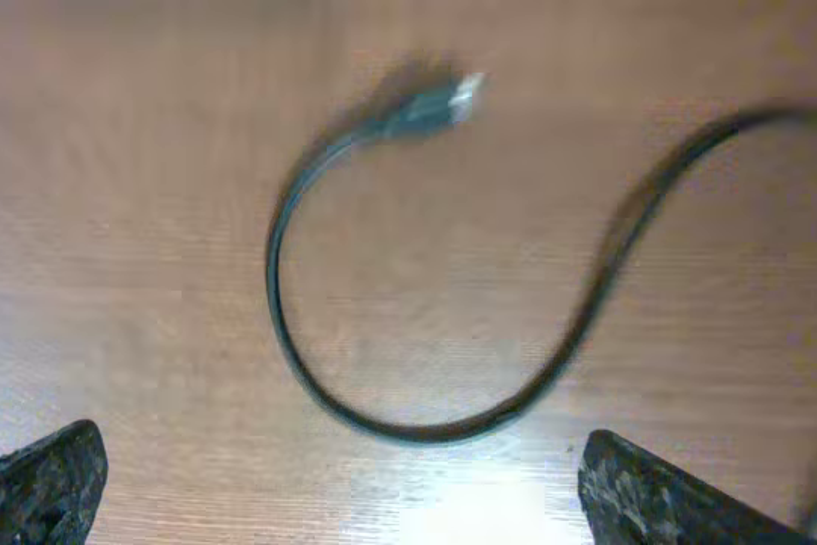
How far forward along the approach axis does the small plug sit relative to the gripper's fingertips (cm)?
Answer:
16.7cm
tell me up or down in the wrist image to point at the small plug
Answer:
Up
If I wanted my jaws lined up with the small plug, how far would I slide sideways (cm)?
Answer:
Right 4.1cm
